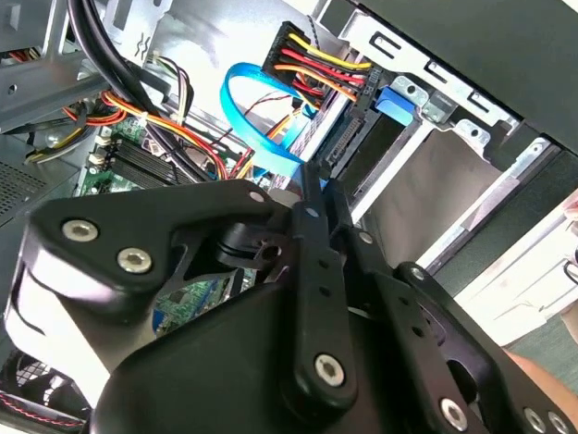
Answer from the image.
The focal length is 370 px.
camera to the spot at (297, 147) distance pls
A. 0.05 m
B. 0.11 m
C. 0.22 m
D. 0.02 m
C

camera to the spot at (261, 371) distance pls
A. 0.13 m
B. 0.07 m
B

camera to the spot at (17, 231) distance pls
A. 0.30 m
B. 0.78 m
C. 0.18 m
D. 0.48 m
A

camera to the spot at (253, 213) distance pls
A. 0.11 m
B. 0.17 m
C. 0.27 m
A

camera to the spot at (414, 354) distance pls
A. 0.32 m
B. 0.16 m
C. 0.67 m
D. 0.08 m
D

